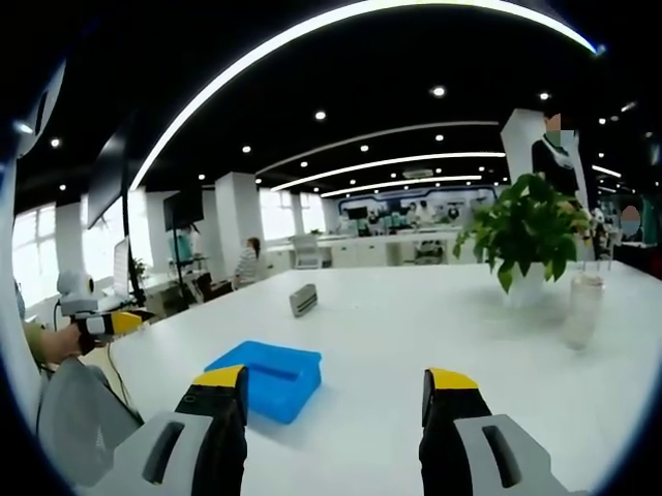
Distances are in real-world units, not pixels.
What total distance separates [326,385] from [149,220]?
4894 mm

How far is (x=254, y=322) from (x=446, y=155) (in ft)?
16.68

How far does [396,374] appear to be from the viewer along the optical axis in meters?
0.32

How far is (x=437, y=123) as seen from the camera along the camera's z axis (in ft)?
9.20

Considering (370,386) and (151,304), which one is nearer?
(370,386)

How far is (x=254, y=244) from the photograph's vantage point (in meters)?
2.40

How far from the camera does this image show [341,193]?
17.419 ft

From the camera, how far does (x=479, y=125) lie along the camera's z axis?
2750 millimetres

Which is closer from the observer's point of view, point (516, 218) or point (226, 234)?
point (516, 218)

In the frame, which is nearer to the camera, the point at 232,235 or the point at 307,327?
the point at 307,327

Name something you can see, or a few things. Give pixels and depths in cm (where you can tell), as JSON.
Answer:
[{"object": "container", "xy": [267, 377], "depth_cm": 33.6}, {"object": "glass", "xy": [581, 311]}]

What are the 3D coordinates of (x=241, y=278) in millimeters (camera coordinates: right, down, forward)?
(-988, 148, 2191)

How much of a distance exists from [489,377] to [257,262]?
2.39m

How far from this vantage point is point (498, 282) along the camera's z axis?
0.63 metres

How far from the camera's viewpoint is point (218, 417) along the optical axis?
0.258ft

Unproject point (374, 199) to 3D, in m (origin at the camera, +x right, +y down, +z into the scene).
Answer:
(1.031, -1.634, 5.289)

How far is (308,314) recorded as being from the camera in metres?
0.63

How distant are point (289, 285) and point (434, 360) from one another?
2.570ft
